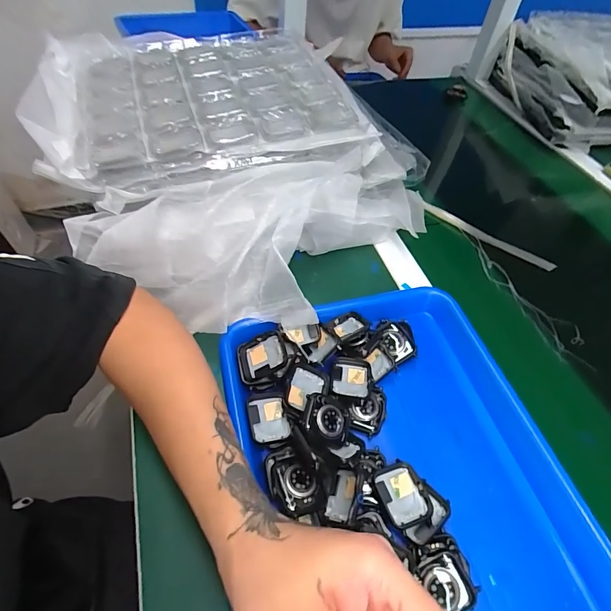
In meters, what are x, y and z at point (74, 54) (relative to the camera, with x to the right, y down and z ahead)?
(-0.291, -0.317, 0.469)

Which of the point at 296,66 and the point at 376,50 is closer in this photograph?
the point at 296,66

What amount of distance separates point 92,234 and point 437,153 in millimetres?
859

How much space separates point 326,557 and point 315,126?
0.381 metres

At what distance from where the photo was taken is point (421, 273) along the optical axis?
522 mm

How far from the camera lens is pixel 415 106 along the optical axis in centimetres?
82.9

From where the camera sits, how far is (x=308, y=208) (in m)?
0.360

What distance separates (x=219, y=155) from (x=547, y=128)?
0.658 m

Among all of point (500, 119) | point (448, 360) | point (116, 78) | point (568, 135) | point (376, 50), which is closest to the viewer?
point (448, 360)

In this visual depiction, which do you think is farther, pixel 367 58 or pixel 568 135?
pixel 367 58

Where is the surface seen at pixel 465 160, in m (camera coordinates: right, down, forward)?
(0.457, -0.415, 1.066)

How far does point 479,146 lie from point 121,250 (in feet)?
2.621

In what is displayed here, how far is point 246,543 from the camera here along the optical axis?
19.3cm

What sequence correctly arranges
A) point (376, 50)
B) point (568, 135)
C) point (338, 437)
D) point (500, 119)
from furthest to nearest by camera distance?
point (376, 50)
point (500, 119)
point (568, 135)
point (338, 437)

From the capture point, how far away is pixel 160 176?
365 millimetres

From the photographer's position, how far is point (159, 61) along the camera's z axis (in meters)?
0.484

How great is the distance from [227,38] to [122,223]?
0.343m

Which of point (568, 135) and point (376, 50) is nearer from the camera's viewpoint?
point (568, 135)

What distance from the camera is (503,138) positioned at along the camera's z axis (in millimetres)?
834

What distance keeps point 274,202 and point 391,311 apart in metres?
0.165

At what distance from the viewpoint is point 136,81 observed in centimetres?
44.8

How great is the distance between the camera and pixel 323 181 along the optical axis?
0.382m

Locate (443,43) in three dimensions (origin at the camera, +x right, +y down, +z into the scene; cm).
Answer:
(54.6, -103.5, 146.8)
